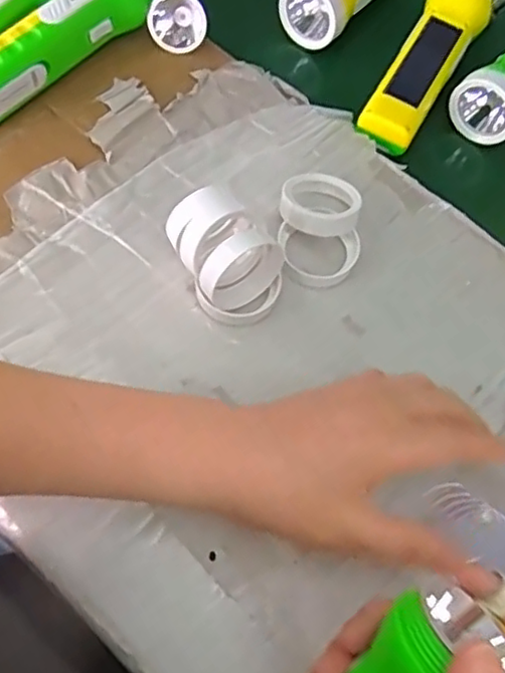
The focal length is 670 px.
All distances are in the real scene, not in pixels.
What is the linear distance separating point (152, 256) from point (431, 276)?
0.18 metres

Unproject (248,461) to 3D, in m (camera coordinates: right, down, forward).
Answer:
(-0.002, 0.056, 0.300)

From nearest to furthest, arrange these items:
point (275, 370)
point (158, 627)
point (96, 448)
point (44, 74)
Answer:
point (96, 448)
point (158, 627)
point (275, 370)
point (44, 74)

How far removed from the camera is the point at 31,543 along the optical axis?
1.147 ft

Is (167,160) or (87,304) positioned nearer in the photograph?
(87,304)

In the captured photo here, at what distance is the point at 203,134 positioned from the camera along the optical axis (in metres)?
0.46

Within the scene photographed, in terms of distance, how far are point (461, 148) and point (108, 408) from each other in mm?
351

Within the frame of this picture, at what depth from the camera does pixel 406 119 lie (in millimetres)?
448

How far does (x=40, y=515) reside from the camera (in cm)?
35.3

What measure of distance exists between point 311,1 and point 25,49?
20.5 centimetres

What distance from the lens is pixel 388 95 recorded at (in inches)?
17.79

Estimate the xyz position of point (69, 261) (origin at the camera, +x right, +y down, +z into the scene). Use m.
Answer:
(-0.115, -0.047, 0.419)

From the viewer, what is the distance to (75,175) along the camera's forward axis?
444 mm

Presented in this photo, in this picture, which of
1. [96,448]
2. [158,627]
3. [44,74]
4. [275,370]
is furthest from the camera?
[44,74]

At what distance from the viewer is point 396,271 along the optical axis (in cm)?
42.6

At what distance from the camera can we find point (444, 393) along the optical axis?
1.103 ft

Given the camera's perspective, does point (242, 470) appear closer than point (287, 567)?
Yes

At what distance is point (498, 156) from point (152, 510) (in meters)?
0.36

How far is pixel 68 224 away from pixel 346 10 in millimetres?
258

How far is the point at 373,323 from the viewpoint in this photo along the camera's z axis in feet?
1.36

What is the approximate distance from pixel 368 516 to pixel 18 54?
359mm

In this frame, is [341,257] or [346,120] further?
[346,120]

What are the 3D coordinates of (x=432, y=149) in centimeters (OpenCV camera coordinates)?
(13.8, -14.5, 50.7)
